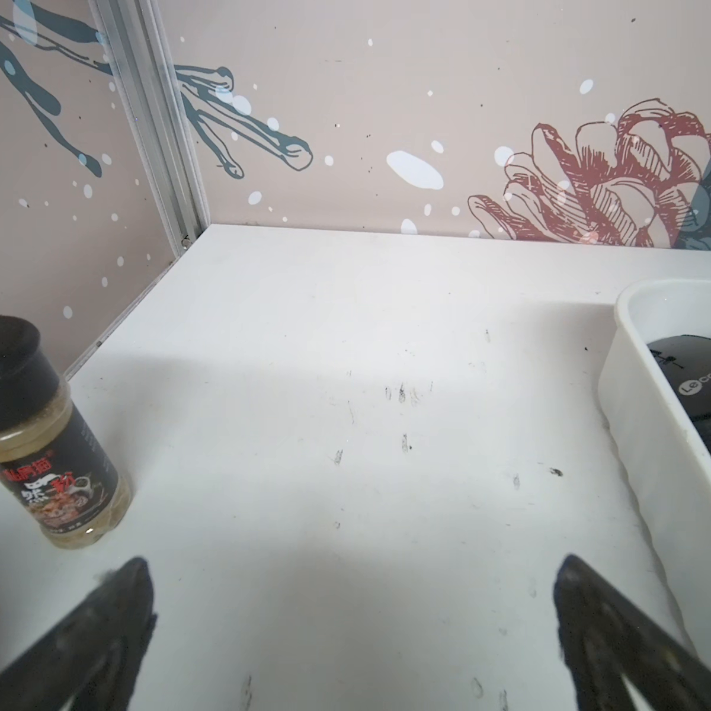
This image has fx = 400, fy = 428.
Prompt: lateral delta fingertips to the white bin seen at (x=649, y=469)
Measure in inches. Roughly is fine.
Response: I'd say 5 in right.

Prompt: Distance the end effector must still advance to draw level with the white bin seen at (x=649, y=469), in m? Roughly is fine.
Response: Still 0.08 m.

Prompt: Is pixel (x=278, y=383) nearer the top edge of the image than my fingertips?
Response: Yes.

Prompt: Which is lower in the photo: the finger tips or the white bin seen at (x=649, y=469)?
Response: The finger tips are lower in the photo.

